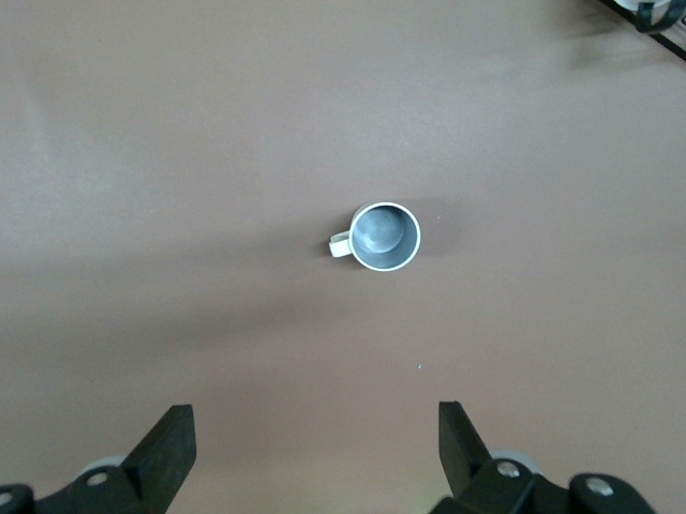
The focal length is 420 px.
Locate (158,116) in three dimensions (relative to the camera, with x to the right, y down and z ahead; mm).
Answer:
(-252, -191, 553)

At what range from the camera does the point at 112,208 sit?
22.79 inches

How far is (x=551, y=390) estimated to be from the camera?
0.632m

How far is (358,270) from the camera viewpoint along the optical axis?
0.596 meters

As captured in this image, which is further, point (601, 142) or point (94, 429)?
point (94, 429)

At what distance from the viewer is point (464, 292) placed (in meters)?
0.601

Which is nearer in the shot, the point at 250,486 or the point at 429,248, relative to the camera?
the point at 429,248

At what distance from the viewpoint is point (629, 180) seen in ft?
1.858

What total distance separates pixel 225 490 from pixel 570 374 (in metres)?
0.578

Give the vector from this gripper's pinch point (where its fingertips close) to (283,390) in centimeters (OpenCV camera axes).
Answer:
(-8.4, 14.2, 47.1)

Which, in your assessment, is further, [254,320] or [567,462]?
[567,462]

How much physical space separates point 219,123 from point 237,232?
14.9 cm

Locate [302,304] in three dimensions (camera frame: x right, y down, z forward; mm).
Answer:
(-63, 67, 606)

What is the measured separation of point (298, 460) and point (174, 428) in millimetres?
592

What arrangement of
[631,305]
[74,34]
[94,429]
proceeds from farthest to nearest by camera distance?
[94,429], [631,305], [74,34]

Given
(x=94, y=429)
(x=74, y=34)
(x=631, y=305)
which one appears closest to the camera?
(x=74, y=34)

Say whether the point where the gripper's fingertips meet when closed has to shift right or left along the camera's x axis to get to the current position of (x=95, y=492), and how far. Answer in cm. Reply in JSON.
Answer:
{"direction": "left", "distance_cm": 4.9}

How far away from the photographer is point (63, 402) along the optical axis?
25.16 inches

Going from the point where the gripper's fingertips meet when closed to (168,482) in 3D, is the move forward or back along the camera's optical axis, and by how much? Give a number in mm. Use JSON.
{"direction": "back", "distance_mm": 35}

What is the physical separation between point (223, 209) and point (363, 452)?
1.422 ft

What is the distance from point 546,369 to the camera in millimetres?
625

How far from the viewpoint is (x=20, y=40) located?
534 millimetres

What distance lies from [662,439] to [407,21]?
734 mm

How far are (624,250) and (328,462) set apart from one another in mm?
548

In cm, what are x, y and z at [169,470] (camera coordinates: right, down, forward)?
(-5.5, 6.7, 12.9)

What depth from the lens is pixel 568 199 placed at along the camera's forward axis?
573mm

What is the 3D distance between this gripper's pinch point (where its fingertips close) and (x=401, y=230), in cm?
43.4
